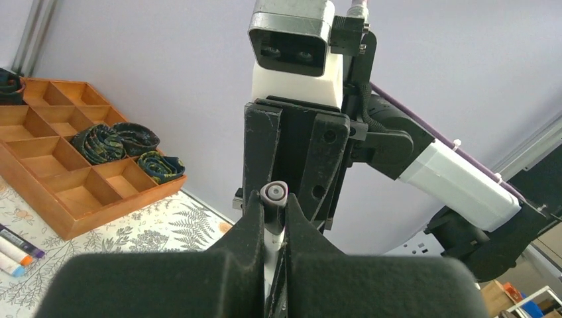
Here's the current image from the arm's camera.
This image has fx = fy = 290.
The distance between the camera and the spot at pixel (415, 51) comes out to 59.4 centimetres.
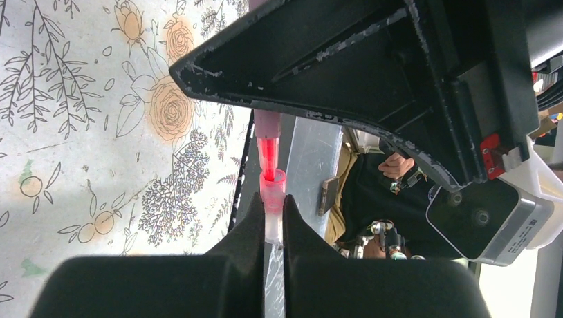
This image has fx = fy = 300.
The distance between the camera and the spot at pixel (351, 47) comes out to 10.3 centimetres.
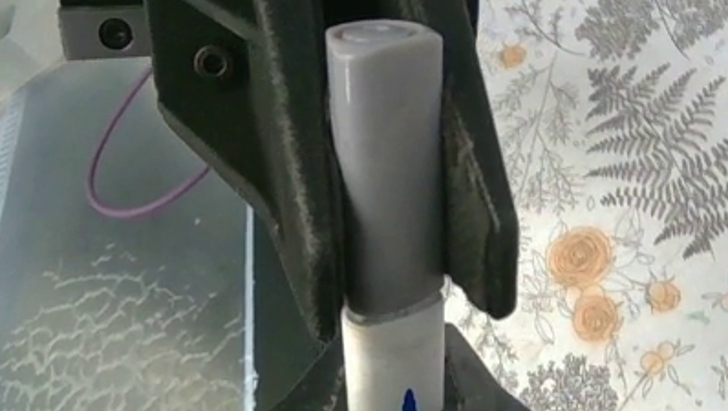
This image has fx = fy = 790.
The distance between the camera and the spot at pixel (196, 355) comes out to 60.0 centimetres.
